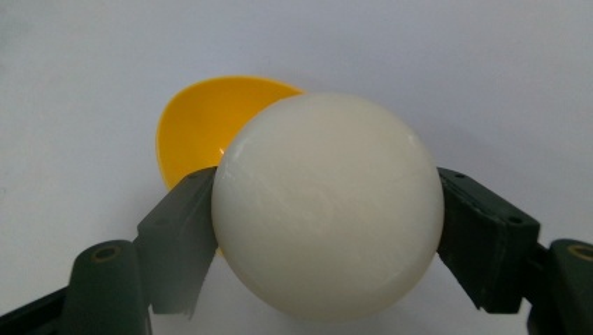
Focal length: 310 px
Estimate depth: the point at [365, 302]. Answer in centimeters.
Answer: 7.4 centimeters
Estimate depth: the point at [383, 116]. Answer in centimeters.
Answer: 8.2 centimeters
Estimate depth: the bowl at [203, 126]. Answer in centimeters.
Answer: 15.3 centimeters
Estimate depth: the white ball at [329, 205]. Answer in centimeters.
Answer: 7.4 centimeters
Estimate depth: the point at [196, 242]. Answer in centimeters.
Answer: 7.6 centimeters
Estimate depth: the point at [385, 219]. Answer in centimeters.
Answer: 7.4 centimeters
